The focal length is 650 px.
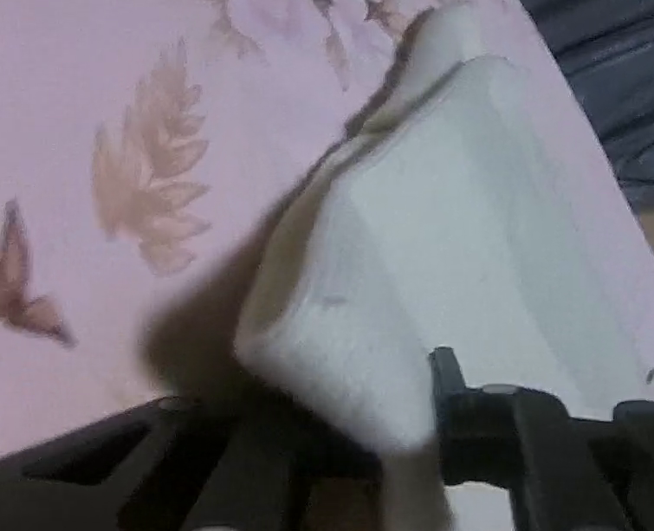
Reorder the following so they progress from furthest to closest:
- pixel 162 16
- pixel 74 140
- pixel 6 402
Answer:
pixel 162 16, pixel 74 140, pixel 6 402

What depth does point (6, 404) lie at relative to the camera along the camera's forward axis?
7.4 centimetres

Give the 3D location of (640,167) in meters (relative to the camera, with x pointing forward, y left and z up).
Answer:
(1.443, -0.770, 0.234)

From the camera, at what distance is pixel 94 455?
0.259 ft

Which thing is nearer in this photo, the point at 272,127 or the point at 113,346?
the point at 113,346

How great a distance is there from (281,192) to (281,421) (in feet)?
0.19

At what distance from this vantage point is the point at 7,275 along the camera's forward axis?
8.0 cm

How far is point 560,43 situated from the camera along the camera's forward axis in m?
1.38

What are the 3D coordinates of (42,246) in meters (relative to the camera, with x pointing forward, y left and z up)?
(0.086, 0.041, 0.002)

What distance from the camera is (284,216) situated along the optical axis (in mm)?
132

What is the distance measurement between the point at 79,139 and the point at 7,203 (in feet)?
0.06

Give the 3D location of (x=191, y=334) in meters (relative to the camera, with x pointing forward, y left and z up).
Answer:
(0.105, 0.023, -0.012)

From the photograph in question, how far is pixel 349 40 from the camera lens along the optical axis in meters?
0.19

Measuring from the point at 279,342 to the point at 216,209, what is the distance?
0.117 feet

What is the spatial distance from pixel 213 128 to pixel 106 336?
5.2 centimetres

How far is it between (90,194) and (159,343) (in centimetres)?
2.5

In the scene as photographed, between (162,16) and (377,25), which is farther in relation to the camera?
(377,25)

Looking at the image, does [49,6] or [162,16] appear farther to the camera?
[162,16]

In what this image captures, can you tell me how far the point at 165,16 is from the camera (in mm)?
123

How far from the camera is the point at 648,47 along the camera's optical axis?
4.331 ft

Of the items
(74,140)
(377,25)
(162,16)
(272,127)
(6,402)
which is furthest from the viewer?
(377,25)

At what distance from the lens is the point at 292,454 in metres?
0.09

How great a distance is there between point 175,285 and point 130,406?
0.077 ft
